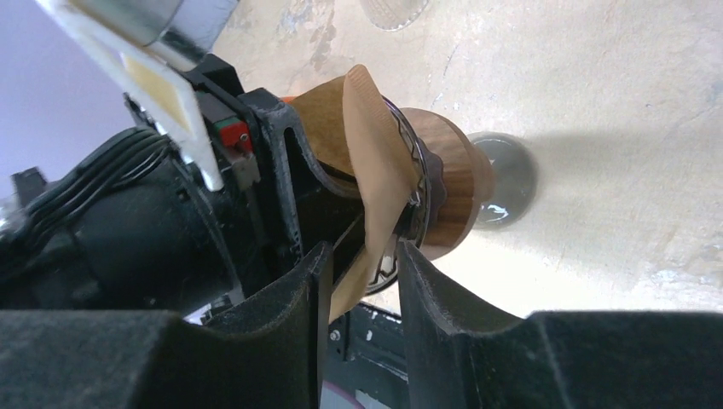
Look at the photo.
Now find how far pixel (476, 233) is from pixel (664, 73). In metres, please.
0.187 metres
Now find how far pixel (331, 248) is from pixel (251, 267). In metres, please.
0.029 metres
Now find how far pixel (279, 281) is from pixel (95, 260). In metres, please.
0.052 metres
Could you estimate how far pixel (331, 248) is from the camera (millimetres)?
136 millimetres
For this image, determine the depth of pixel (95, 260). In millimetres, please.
102 millimetres
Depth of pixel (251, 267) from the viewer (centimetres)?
12.1 centimetres
